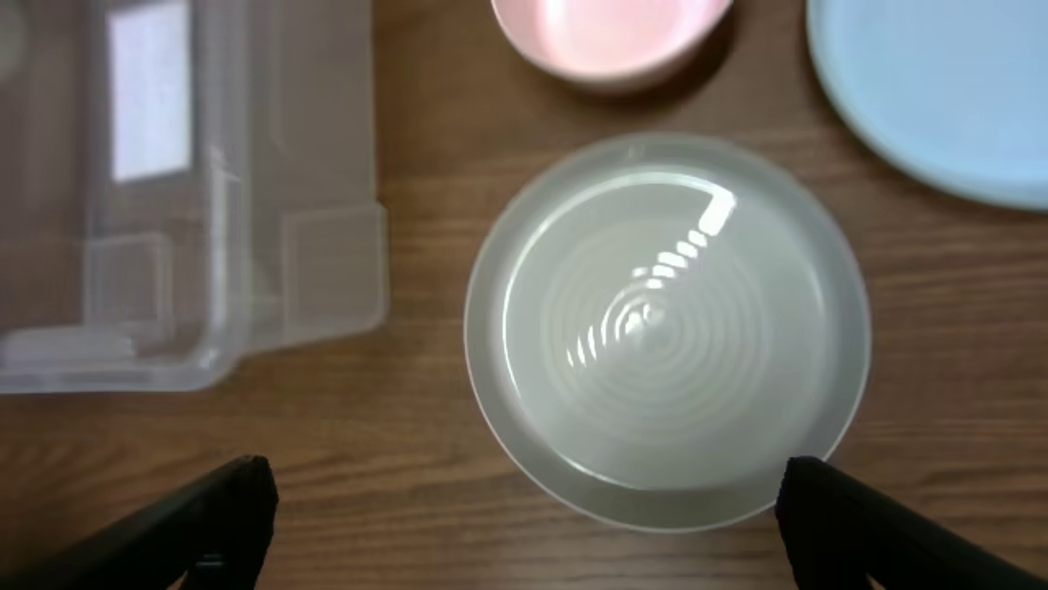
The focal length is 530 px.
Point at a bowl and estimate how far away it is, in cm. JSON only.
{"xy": [613, 46], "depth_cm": 28.0}
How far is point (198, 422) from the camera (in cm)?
34.9
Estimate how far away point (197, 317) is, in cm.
35.4
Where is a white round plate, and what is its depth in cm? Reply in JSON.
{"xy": [667, 317], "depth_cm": 26.5}
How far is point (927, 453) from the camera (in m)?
0.230
